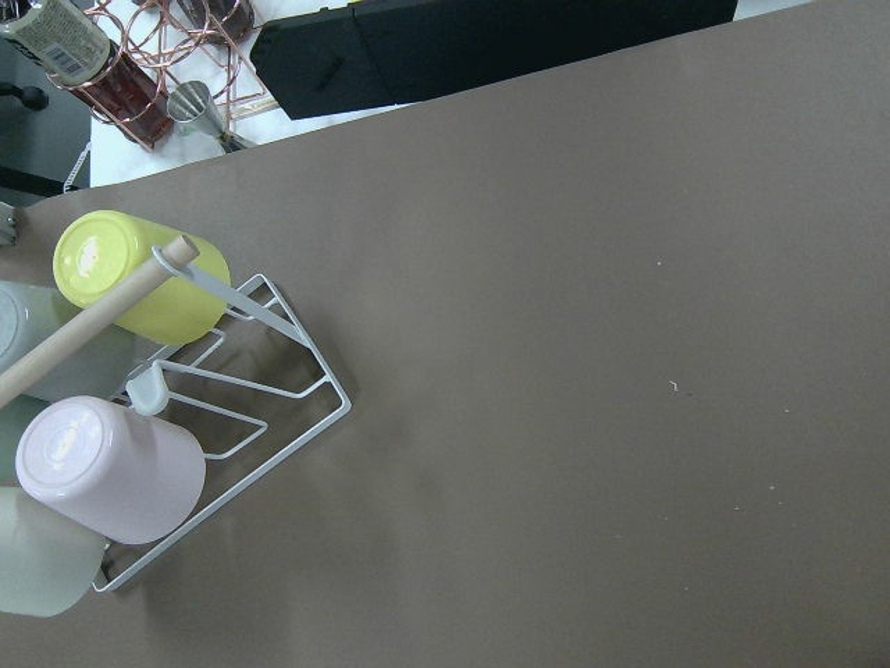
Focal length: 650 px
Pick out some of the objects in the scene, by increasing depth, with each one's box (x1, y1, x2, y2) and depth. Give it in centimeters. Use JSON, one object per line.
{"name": "white wire mug rack", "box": [0, 237, 352, 593], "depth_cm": 32.7}
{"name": "pink mug", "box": [15, 397, 206, 544], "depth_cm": 34.0}
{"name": "yellow mug", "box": [53, 210, 231, 345], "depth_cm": 35.5}
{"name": "pale green mug", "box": [0, 281, 136, 402], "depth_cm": 35.9}
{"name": "pale green mug", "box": [0, 487, 107, 618], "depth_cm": 36.1}
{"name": "black case", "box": [250, 0, 737, 118], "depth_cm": 53.9}
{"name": "metal jigger", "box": [167, 81, 256, 153], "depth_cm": 58.1}
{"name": "glass bottle", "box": [0, 0, 172, 146], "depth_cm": 58.2}
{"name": "copper wire rack", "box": [49, 0, 277, 150], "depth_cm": 70.2}

